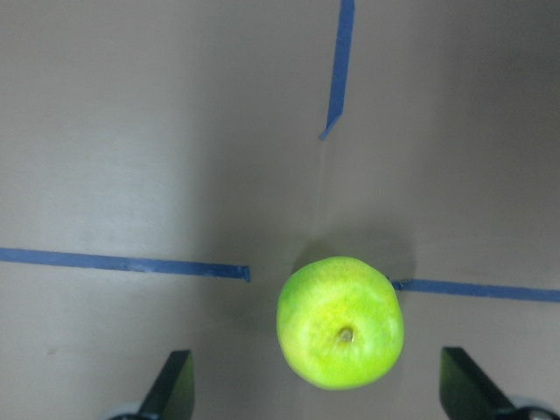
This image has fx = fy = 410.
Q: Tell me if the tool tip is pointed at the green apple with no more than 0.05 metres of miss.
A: Yes
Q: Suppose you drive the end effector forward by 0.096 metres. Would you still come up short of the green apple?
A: No
